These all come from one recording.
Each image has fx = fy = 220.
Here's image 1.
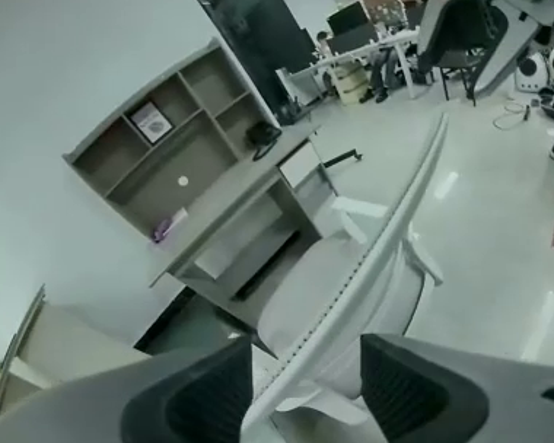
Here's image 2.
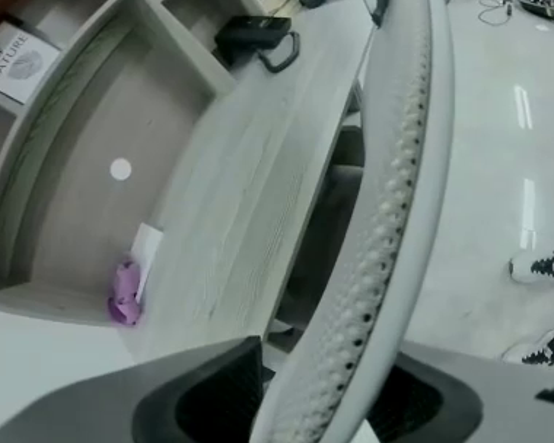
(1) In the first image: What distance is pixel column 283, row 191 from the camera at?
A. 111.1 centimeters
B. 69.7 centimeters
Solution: A
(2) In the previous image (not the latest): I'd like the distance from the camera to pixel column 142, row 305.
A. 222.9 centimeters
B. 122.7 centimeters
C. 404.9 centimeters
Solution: B
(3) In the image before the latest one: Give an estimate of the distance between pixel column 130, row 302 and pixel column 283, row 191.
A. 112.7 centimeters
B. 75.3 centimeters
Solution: A
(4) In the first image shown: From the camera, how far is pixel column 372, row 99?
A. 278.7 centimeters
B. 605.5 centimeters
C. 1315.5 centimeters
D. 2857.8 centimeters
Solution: A
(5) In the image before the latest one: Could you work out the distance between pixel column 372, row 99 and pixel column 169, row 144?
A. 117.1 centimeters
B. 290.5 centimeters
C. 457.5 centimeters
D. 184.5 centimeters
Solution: B
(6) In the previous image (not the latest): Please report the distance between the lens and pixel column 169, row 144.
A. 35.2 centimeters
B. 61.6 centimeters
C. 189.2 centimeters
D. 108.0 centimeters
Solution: D
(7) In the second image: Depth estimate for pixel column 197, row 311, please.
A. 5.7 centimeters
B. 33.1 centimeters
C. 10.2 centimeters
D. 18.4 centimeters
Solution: B
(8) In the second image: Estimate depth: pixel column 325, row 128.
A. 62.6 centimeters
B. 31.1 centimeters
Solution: B
